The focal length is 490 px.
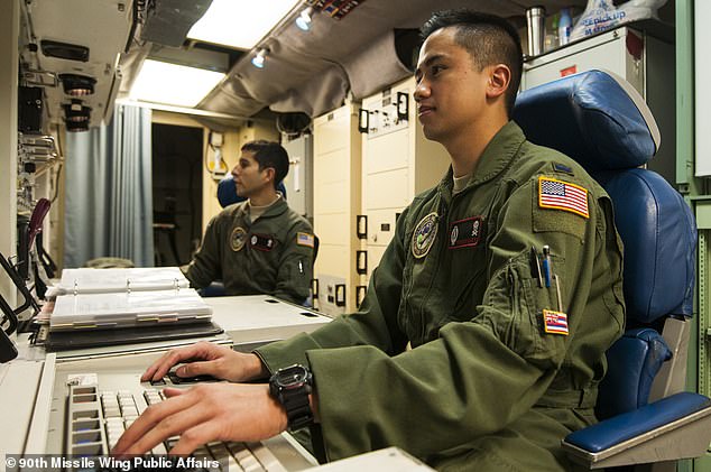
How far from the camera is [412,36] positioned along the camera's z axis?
312cm

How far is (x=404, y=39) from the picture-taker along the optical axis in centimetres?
310

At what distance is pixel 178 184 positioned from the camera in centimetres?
535

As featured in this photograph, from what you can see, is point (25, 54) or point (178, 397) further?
point (25, 54)

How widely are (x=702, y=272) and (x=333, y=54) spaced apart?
2.64m

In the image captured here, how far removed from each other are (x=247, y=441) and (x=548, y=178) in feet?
2.11

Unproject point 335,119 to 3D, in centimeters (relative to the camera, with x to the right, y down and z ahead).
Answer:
(-15, -92, 384)

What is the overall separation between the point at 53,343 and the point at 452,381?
839 millimetres

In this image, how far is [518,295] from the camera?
763mm

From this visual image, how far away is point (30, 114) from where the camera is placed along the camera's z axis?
62.7 inches

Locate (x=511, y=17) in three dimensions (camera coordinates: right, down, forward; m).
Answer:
(0.87, -1.22, 2.73)

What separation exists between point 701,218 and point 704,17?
2.31 ft

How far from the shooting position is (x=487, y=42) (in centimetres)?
113

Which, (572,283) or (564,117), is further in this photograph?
(564,117)

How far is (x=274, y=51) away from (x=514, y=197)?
3.09 meters

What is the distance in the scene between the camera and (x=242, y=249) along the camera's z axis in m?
2.46

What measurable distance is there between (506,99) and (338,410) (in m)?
0.82

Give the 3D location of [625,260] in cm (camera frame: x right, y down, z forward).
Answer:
(53, 5, 97)

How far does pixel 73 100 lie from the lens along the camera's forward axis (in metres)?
2.33

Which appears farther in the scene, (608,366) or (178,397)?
(608,366)

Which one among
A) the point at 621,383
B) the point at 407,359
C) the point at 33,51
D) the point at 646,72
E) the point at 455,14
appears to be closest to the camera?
the point at 407,359

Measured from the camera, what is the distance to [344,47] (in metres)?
3.34

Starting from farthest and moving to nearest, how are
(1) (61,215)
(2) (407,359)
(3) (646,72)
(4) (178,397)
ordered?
(1) (61,215) → (3) (646,72) → (2) (407,359) → (4) (178,397)
